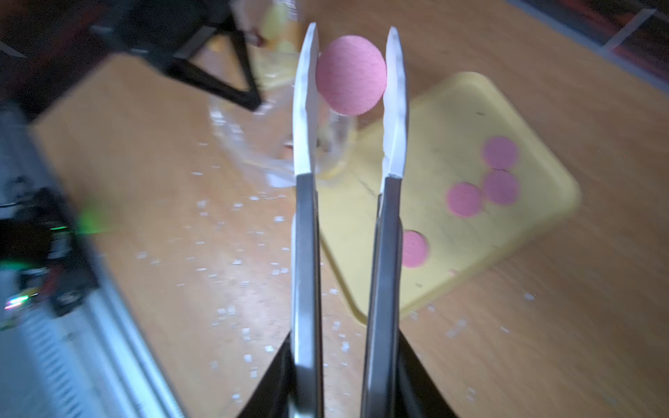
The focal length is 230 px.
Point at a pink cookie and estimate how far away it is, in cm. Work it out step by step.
Location: (351, 64)
Opposite edges: (328, 44), (374, 105)
Apparent size = √((374 - 328)² + (105 - 44)²) = 76 px
Real size ≈ 3.4 cm
Distance = focal length · real size / apparent size = 230 · 3.4 / 76 = 10.3 cm
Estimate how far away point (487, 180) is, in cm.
30.0
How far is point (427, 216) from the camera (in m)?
0.30
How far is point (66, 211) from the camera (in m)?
0.39
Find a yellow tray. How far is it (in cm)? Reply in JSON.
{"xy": [463, 112], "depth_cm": 32.8}
